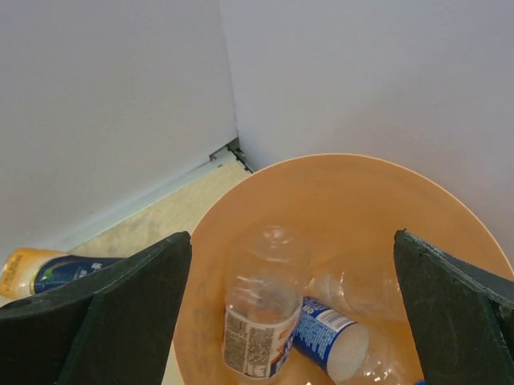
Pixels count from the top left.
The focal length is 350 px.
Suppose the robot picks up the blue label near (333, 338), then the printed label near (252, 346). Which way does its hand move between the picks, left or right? Left.
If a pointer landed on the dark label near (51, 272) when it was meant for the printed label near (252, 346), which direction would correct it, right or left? Right.
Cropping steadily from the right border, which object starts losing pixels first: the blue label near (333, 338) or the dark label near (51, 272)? The blue label.
